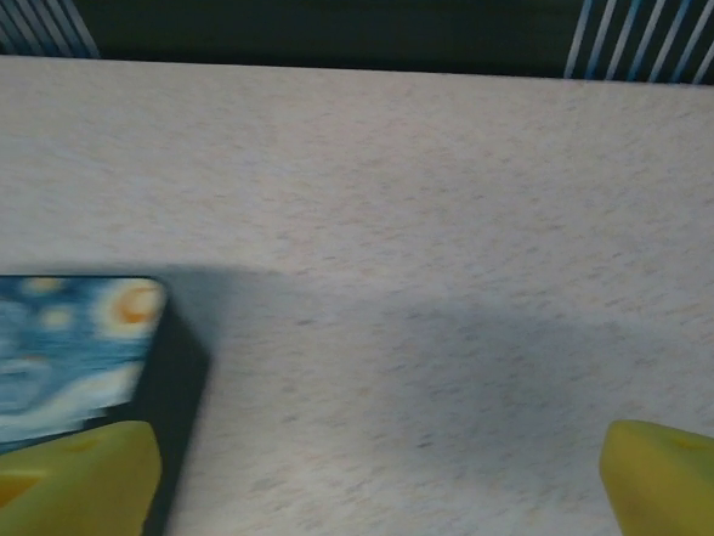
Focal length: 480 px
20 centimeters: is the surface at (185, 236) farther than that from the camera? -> Yes.
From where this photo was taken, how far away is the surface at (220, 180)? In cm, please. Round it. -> 39 centimeters.
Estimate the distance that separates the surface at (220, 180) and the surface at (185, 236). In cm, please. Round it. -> 6 centimeters.
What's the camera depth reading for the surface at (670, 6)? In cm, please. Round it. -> 37 centimeters.
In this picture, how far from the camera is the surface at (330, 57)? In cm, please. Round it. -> 48 centimeters.
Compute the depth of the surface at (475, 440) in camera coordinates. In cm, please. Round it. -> 25 centimeters.
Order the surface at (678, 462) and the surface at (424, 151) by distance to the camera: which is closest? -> The surface at (678, 462).
